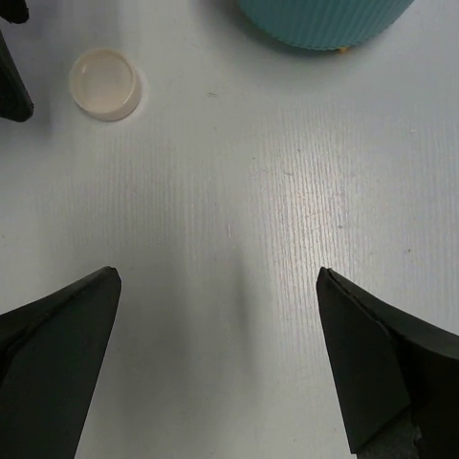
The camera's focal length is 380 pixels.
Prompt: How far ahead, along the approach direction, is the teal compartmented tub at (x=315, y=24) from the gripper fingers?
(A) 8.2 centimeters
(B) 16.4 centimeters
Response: B

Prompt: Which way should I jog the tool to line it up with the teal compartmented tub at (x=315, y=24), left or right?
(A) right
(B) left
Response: A

